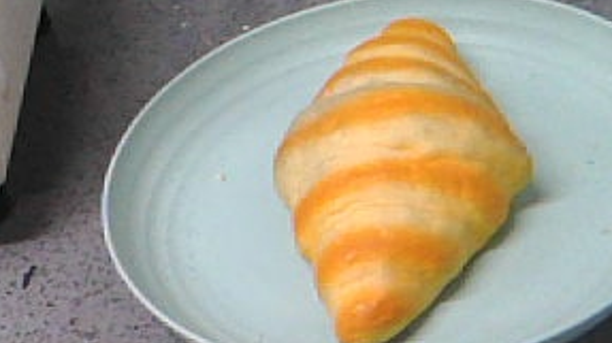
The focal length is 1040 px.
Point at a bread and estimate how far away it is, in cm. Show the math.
Pixel: (399, 171)
Endpoints: (299, 243), (498, 108)
Apparent span = √((498 − 299)² + (243 − 108)²) = 240 px
Physical span ≈ 7.8 cm
Distance = focal length × physical span / apparent span = 1040 × 7.8 / 240 = 33.8 cm
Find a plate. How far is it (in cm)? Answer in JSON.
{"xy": [608, 120], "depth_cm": 37.0}
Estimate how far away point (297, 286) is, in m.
0.35
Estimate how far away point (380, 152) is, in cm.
33.3
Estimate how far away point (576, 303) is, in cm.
31.3
